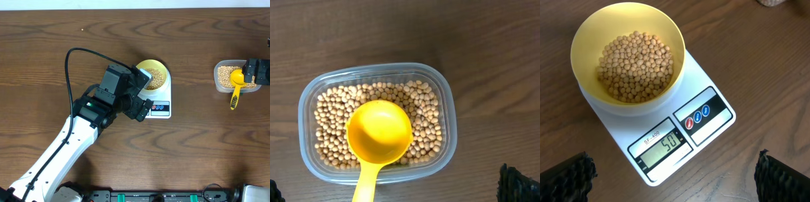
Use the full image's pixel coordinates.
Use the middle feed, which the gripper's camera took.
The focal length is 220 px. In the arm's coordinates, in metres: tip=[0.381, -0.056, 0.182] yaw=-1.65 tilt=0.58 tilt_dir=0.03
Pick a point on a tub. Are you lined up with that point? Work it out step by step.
Tub: pixel (444, 100)
Going straight down, the gripper lands at: (391, 171)
Offset right in the image ≈ 0.055 m
Offset up in the image ≈ 0.071 m
Image right, in the arm's axes = (cos(yaw), sin(yaw)) = (cos(-1.65), sin(-1.65)) = (-0.079, -0.997)
Image up, in the arm's axes = (-sin(yaw), cos(yaw)) = (0.997, -0.079)
Move = offset right × image right + offset up × image up = 0.055 × (-0.079, -0.997) + 0.071 × (0.997, -0.079) = (0.066, -0.060) m
Goal = tip + move = (0.381, -0.056) + (0.066, -0.060) = (0.447, -0.116) m
Length of the move = √(0.066² + (-0.060)²) = 0.089 m
Lined up (within 0.02 m)? 0.089 ≥ 0.02, so no
